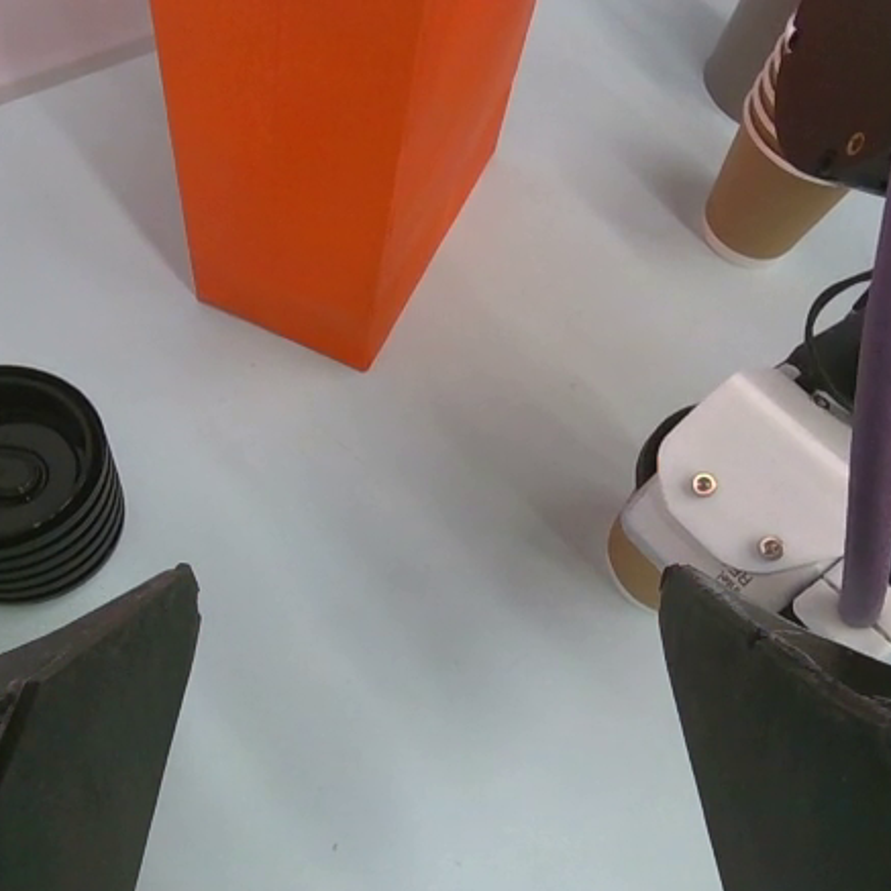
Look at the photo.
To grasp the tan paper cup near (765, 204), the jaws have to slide right.
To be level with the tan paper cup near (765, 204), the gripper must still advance 36.6 cm.
